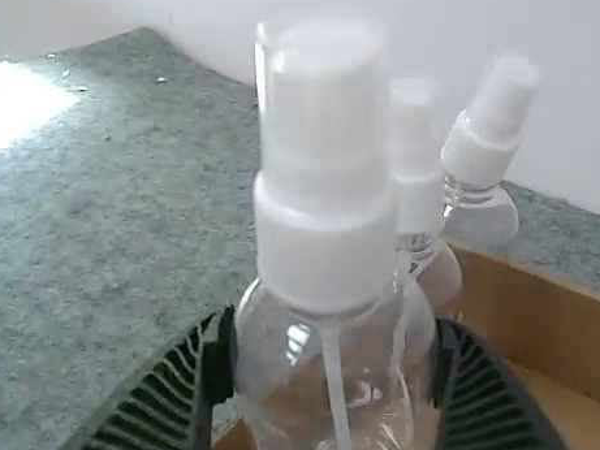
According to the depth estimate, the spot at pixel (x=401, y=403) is 12.2 centimeters from the camera.
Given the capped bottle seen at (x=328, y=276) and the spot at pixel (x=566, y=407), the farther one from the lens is the spot at pixel (x=566, y=407).
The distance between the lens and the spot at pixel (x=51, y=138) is 49.3 centimeters.
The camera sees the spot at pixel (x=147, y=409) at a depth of 9.5 centimeters.
